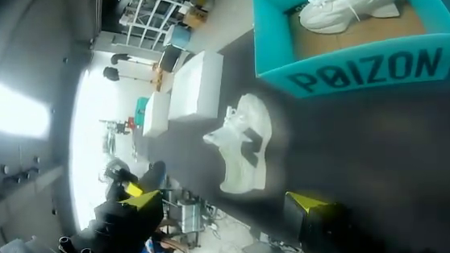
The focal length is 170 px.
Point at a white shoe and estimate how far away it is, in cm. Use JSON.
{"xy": [247, 123], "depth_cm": 46.0}
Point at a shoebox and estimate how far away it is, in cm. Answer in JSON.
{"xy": [299, 66], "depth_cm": 24.3}
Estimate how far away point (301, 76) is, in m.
0.277
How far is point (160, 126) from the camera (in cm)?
127.2
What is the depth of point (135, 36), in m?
3.975
